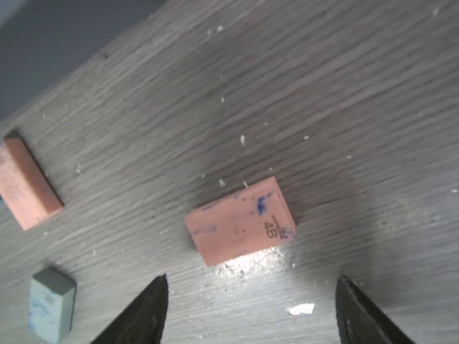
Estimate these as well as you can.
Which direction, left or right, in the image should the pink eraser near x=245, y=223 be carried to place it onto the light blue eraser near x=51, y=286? Left.
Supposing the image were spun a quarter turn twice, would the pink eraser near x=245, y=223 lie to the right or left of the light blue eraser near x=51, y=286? Left.
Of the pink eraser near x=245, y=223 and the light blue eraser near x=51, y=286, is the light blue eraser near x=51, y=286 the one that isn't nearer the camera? Yes.
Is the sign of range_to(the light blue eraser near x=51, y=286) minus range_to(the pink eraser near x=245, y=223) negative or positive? Positive.
